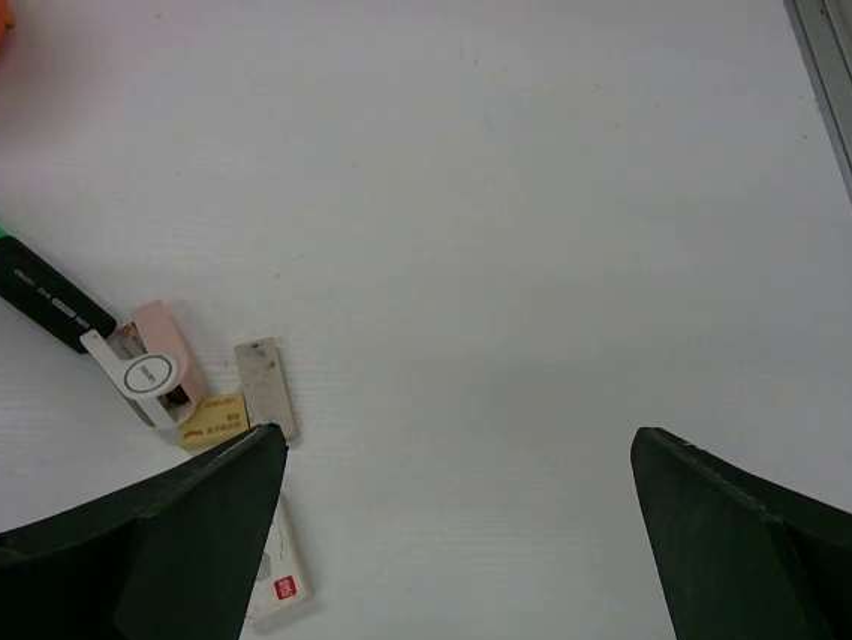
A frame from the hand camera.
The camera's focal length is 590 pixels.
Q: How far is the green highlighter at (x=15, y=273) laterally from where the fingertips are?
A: Around 22.1 cm to the left.
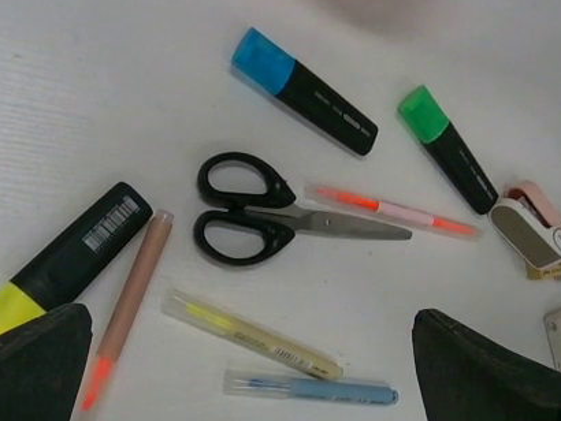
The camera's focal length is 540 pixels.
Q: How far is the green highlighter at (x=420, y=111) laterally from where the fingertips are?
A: Around 10.8 cm to the right.
